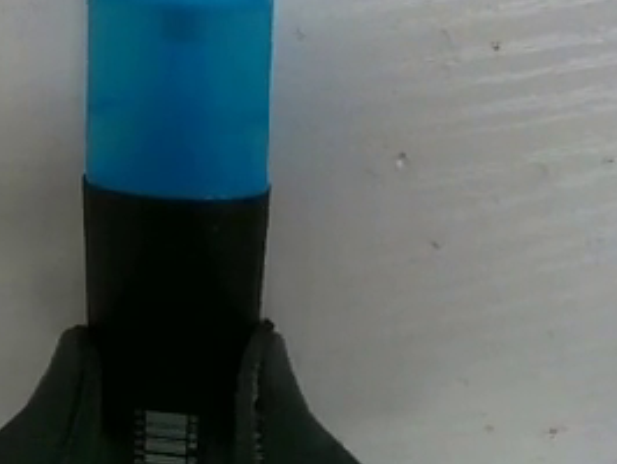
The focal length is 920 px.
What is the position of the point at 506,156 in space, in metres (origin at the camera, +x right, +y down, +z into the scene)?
(0.029, -0.011, 0.140)

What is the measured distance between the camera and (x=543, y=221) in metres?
0.143

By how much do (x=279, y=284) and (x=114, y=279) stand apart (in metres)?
0.029

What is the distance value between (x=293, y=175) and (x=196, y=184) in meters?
0.022

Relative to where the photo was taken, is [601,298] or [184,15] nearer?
[184,15]

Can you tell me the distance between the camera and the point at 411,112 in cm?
13.8

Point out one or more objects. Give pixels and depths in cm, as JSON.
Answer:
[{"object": "blue-capped highlighter", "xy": [179, 89], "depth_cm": 12.0}]

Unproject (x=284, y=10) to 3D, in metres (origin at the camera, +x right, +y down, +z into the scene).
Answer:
(-0.004, -0.032, 0.133)

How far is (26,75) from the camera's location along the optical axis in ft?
0.449

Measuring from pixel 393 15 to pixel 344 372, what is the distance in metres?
0.058

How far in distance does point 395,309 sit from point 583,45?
48 millimetres

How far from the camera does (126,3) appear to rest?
0.118 meters

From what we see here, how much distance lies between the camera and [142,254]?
5.05 inches

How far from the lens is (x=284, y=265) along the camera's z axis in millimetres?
146

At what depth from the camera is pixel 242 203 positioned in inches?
5.04

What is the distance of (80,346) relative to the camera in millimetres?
130

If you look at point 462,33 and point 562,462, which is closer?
point 462,33
